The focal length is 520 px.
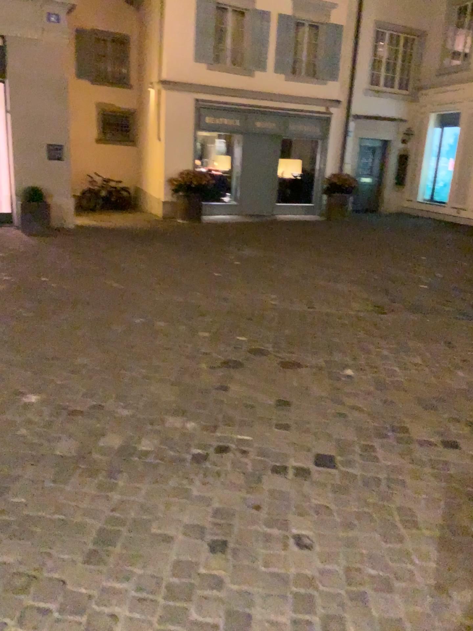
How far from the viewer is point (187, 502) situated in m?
2.23

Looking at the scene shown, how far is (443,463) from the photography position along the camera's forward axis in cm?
263

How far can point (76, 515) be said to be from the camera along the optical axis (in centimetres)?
210

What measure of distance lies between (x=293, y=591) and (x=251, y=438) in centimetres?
102

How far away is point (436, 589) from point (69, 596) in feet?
4.09

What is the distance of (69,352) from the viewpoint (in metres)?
3.73

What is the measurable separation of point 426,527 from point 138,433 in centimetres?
145

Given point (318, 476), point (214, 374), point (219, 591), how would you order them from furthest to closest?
point (214, 374), point (318, 476), point (219, 591)

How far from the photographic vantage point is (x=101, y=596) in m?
1.71

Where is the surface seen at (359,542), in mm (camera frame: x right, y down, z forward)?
(483, 909, 2043)

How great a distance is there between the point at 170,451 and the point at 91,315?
225cm

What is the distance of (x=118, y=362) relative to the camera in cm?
362

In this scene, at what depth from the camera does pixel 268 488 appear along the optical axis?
7.76 ft

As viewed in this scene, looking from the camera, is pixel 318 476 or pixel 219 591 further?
pixel 318 476

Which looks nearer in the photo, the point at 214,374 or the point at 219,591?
the point at 219,591

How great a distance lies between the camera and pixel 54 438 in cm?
267

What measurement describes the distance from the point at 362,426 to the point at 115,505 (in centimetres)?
143

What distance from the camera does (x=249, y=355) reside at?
387 centimetres

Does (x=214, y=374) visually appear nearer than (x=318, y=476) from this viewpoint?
No

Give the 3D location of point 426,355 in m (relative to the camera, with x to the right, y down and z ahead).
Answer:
(1.47, 0.36, 4.05)

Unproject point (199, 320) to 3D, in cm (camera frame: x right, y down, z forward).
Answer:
(-32, 10, 461)

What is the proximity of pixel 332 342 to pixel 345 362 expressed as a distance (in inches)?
16.4

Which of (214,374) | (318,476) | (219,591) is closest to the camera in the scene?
(219,591)
